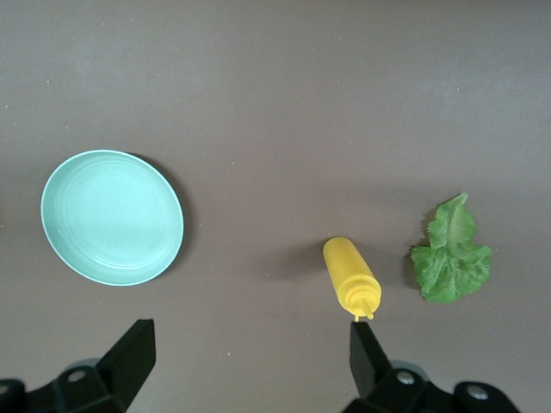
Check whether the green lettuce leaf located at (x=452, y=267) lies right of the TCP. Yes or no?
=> yes
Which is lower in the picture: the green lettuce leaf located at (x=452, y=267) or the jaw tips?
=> the jaw tips
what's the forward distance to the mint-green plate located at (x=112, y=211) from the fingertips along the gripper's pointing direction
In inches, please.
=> 12.7 in
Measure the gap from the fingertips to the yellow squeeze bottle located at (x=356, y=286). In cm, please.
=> 21.3 cm
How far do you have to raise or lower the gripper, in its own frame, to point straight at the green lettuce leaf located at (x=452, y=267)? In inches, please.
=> down by 2.6 in
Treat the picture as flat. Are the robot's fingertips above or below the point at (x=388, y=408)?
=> above
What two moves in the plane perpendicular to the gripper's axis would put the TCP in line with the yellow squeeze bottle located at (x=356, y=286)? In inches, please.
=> right by 3.8 in / down by 1.8 in
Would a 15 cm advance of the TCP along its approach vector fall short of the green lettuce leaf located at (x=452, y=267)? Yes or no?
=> yes
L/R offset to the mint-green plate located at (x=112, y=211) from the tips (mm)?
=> left by 225 mm
